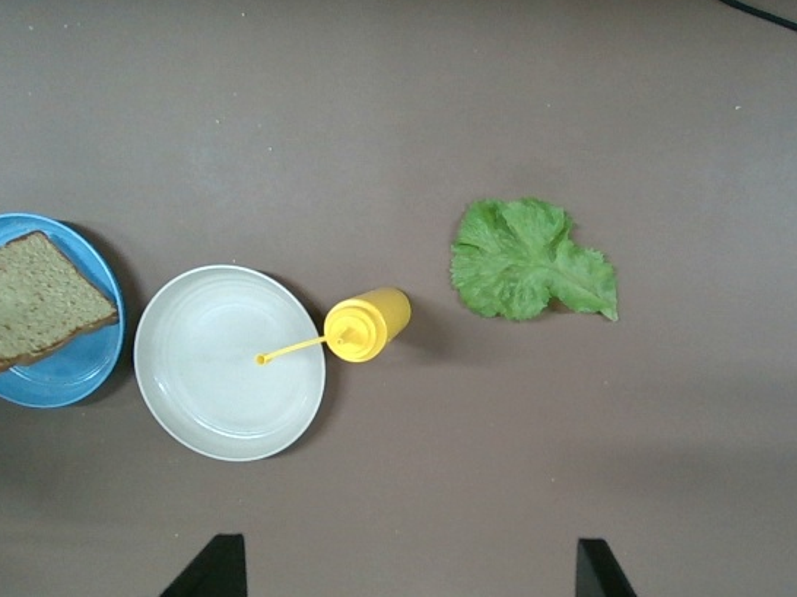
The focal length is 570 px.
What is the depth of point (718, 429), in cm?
54.7
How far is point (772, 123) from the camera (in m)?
0.50
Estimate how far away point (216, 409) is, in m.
0.58
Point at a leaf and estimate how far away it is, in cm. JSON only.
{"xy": [516, 254], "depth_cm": 52.5}
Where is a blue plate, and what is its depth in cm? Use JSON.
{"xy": [67, 375], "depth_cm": 59.1}
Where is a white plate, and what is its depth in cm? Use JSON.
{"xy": [237, 409], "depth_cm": 58.3}
